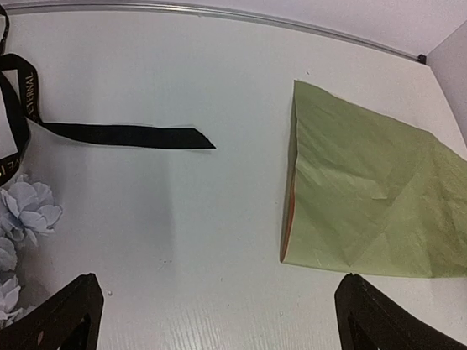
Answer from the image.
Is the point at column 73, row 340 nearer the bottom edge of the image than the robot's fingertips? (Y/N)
Y

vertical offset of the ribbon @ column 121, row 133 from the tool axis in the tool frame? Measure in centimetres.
2.7 down

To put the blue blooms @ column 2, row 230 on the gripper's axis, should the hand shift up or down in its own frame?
down

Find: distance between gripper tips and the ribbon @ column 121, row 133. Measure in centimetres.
24.2

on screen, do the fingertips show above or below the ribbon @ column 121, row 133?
below

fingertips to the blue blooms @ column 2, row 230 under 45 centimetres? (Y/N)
Y

